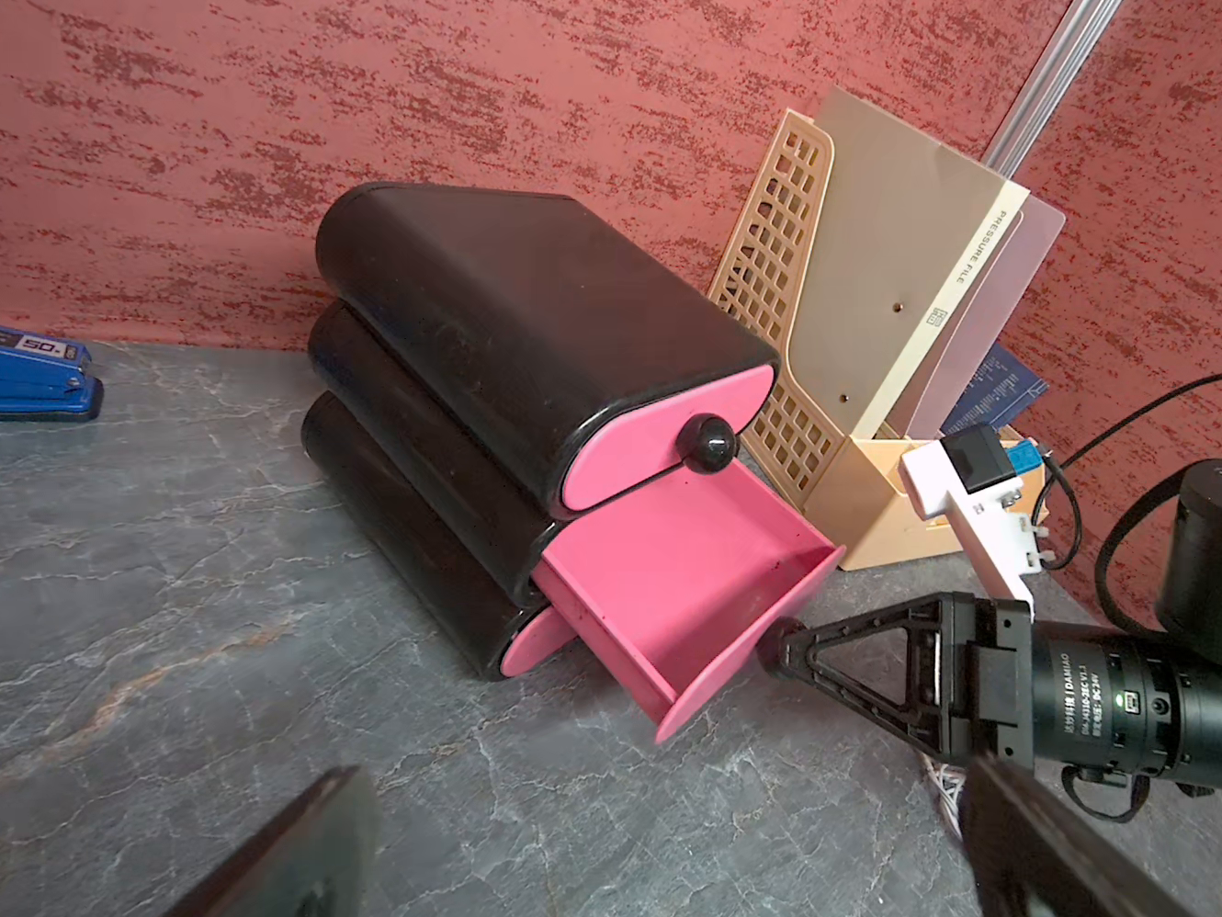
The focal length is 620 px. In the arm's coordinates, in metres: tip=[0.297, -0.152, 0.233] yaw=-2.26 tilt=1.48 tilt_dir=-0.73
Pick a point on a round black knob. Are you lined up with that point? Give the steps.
Round black knob: at (704, 440)
Where the gripper would land if it went straight down: below the image
Error right in the image ≈ 0.045 m
Error up in the image ≈ 0.212 m
Image right, in the arm's axes = (cos(yaw), sin(yaw)) = (cos(-2.26), sin(-2.26)) = (-0.636, -0.772)
Image up, in the arm's axes = (-sin(yaw), cos(yaw)) = (0.772, -0.636)
Move = error right · image right + error up · image up = 0.045 · (-0.636, -0.772) + 0.212 · (0.772, -0.636) = (0.135, -0.170) m
Target = tip + move = (0.297, -0.152) + (0.135, -0.170) = (0.432, -0.322) m
Length of the move = √(0.135² + (-0.170)²) = 0.217 m
Lined up (within 0.02 m)? 0.217 ≥ 0.02, so no
